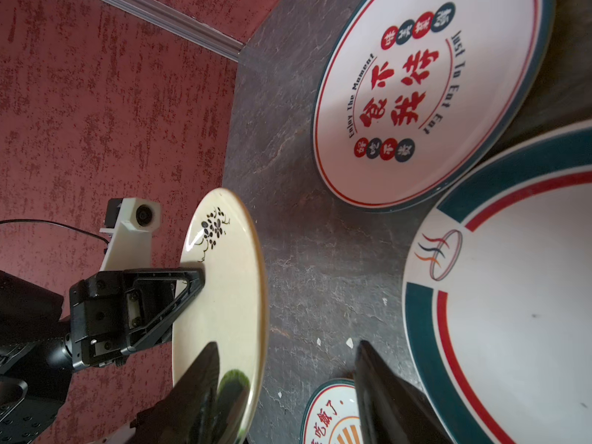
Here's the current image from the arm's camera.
From the camera's viewpoint, is the point at (90,50) closer in than the point at (483,429)? No.
What's the depth of the point at (52,159) in this frame? A rough figure will do. Reply in plain English. Roughly 51 cm from the viewpoint.
In this picture, how far from the camera is the point at (471,101)? A rough figure will do. Reply in plain English. About 17 cm from the camera.
